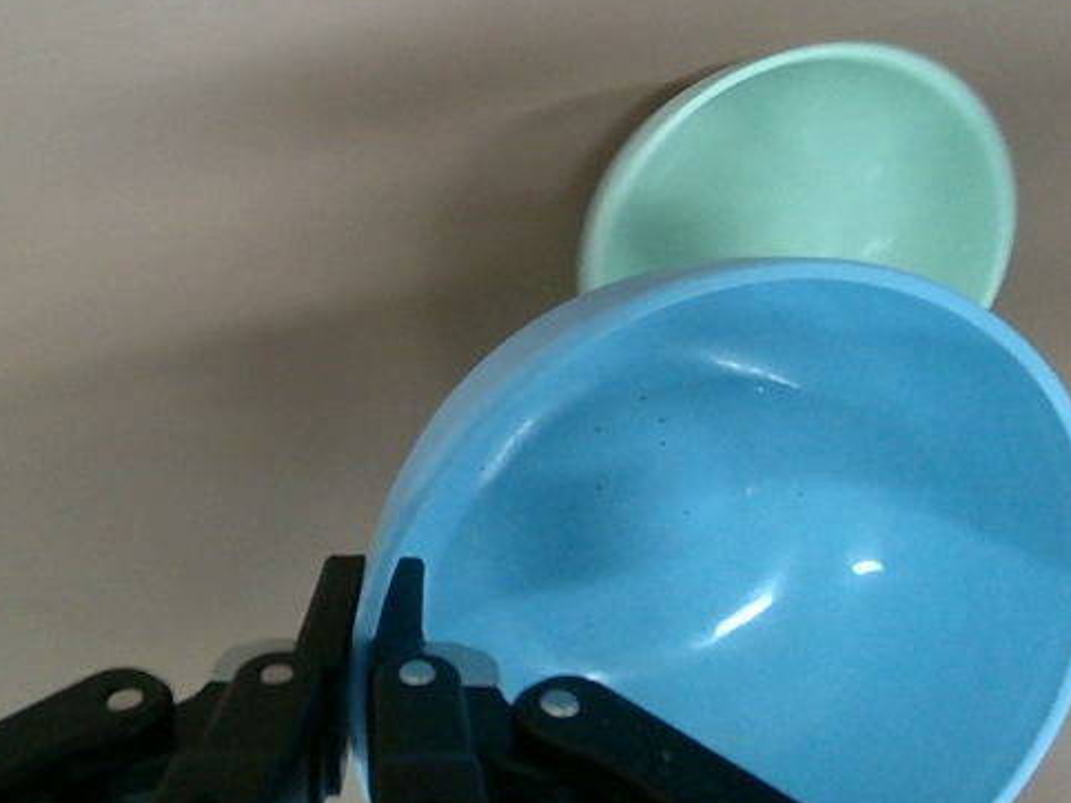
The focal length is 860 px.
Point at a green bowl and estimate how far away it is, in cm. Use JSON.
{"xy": [817, 167], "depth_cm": 30.0}
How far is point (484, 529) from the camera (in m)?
0.176
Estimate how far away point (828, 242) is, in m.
0.310
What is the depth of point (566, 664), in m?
0.186
